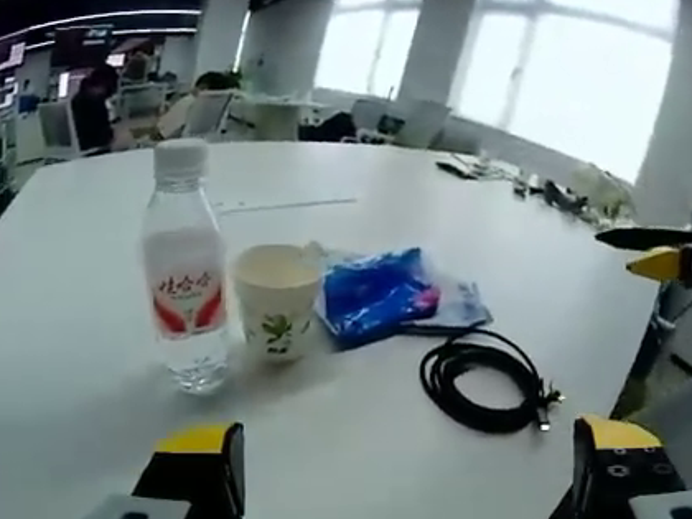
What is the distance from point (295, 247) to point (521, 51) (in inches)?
112.22

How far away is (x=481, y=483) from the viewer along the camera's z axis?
0.196m

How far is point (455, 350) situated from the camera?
319 mm

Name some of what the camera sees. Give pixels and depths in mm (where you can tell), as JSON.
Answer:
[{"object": "upright water bottle", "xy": [185, 272]}, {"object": "blue packet", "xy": [381, 294], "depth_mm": 358}, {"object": "paper cup", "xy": [274, 300], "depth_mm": 245}, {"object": "white table", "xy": [51, 366]}, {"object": "coiled black cable", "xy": [485, 383]}]

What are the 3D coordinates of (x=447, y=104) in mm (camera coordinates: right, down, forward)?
(847, -1378, 2765)

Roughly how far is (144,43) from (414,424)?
22.167 feet

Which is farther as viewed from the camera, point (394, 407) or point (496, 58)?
point (496, 58)

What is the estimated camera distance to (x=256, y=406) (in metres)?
0.241

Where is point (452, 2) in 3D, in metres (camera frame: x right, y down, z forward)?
(0.867, -2.413, 2.481)

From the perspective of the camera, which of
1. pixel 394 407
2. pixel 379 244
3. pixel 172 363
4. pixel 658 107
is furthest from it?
pixel 658 107

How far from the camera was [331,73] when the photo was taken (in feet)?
13.422

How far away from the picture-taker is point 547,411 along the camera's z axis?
260mm

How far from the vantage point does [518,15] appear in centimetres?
208.8

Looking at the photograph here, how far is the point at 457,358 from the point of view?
0.307 m

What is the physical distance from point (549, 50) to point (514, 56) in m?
0.306

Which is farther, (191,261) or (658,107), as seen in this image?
(658,107)

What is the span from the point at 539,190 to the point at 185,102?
1.954 m

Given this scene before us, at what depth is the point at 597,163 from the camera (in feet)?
6.219
